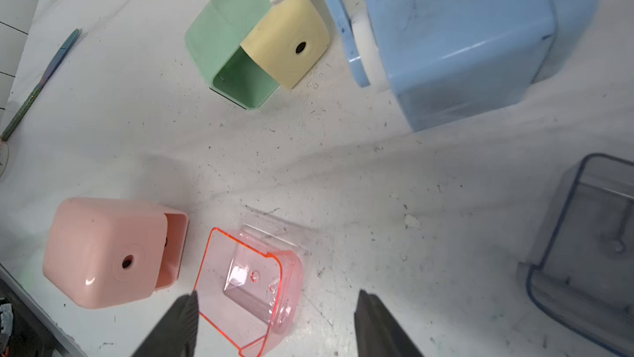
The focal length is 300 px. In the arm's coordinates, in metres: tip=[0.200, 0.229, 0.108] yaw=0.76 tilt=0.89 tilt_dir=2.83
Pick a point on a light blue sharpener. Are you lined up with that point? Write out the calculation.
Light blue sharpener: at (482, 3)
Going straight down, the gripper lands at: (359, 276)
Gap right in the picture ≈ 0.069 m
Gap up in the picture ≈ 0.089 m
Picture right, in the arm's axes = (cos(yaw), sin(yaw)) = (cos(0.76), sin(0.76)) = (0.725, 0.689)
Picture up, in the arm's axes = (-sin(yaw), cos(yaw)) = (-0.689, 0.725)
Move = gap right × picture right + gap up × picture up = 0.069 × (0.725, 0.689) + 0.089 × (-0.689, 0.725) = (-0.011, 0.112) m
Goal = tip + move = (0.200, 0.229) + (-0.011, 0.112) = (0.189, 0.341) m
Distance to move = √((-0.011)² + 0.112²) = 0.113 m
Lined up (within 0.02 m)? 0.113 ≥ 0.02, so no
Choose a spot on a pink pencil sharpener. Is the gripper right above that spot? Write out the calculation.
Pink pencil sharpener: at (114, 252)
Going straight down, the gripper lands at: (359, 276)
Gap right in the picture ≈ -0.131 m
Gap up in the picture ≈ 0.012 m
Picture right, in the arm's axes = (cos(yaw), sin(yaw)) = (cos(0.76), sin(0.76)) = (0.725, 0.689)
Picture up, in the arm's axes = (-sin(yaw), cos(yaw)) = (-0.689, 0.725)
Move = gap right × picture right + gap up × picture up = -0.131 × (0.725, 0.689) + 0.012 × (-0.689, 0.725) = (-0.103, -0.082) m
Goal = tip + move = (0.200, 0.229) + (-0.103, -0.082) = (0.097, 0.147) m
Distance to move = √((-0.103)² + (-0.082)²) = 0.132 m
Lined up (within 0.02 m)? 0.132 ≥ 0.02, so no
